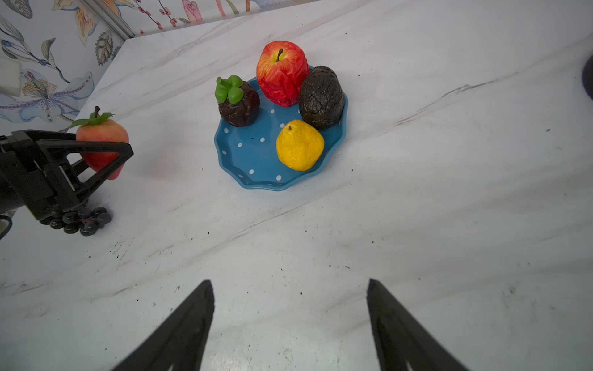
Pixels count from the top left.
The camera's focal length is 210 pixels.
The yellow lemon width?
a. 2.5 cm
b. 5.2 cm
b
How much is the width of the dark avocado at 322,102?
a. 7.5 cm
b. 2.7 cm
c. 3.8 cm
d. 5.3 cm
d
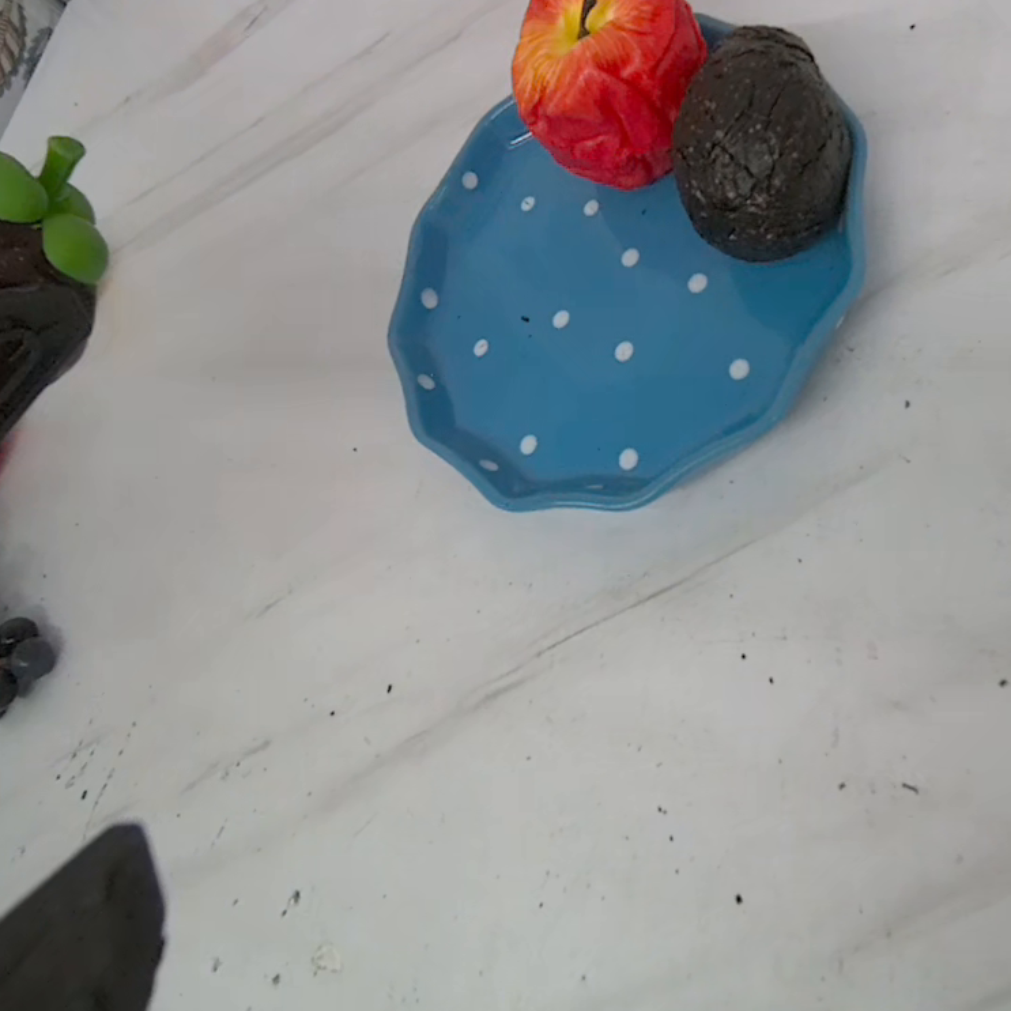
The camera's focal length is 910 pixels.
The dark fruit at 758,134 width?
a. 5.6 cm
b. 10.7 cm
a
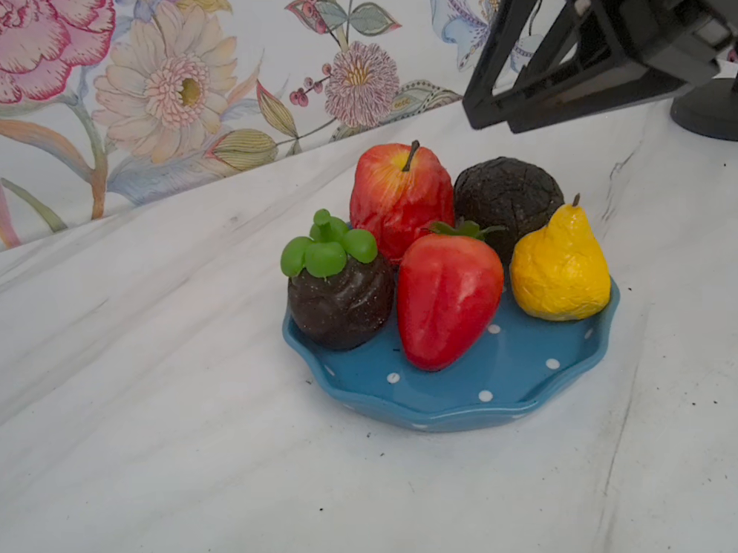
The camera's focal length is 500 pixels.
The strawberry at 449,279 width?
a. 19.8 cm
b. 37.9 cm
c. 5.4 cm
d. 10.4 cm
c
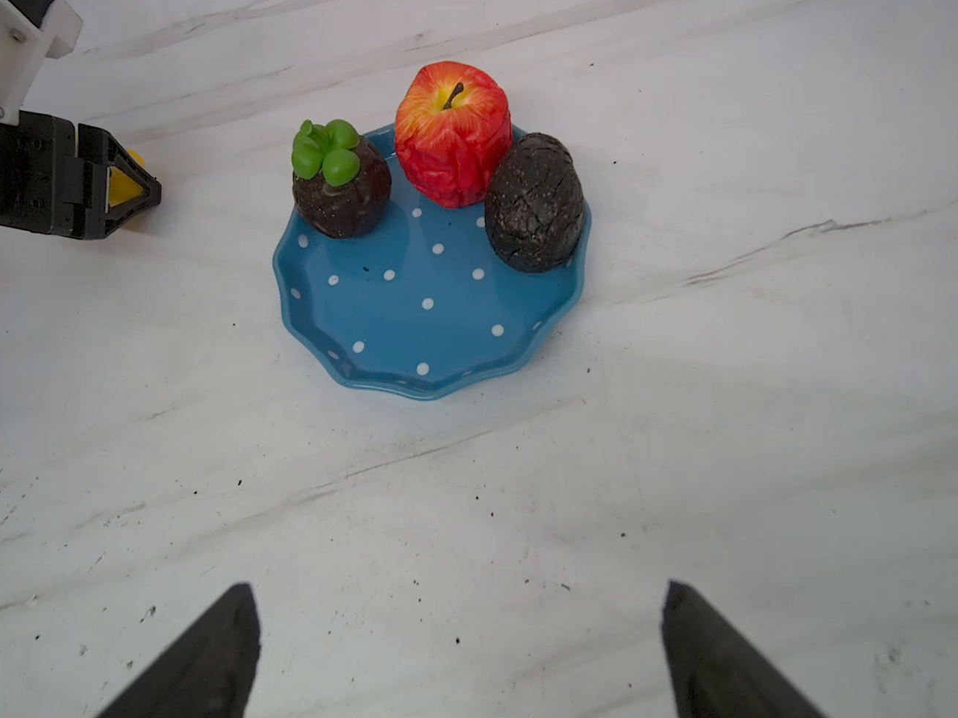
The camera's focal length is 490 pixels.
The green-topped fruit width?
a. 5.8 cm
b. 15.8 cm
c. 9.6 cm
a
